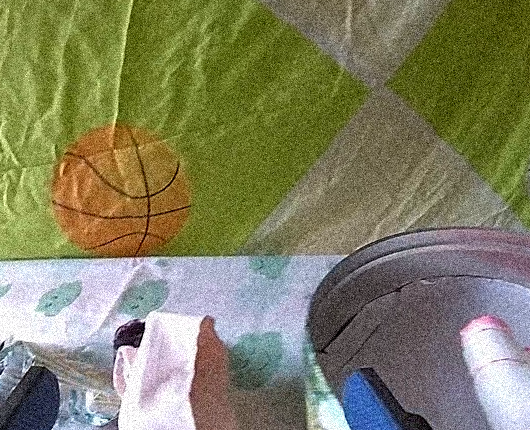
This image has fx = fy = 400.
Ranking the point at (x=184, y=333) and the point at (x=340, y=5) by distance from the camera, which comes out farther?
The point at (x=340, y=5)
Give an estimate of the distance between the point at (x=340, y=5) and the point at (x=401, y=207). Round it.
21 centimeters
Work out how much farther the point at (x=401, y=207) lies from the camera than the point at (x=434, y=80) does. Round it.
6 centimeters
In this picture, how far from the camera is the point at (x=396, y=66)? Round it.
33 centimeters
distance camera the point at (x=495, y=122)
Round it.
36 centimeters
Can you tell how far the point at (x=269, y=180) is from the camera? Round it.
38 centimeters
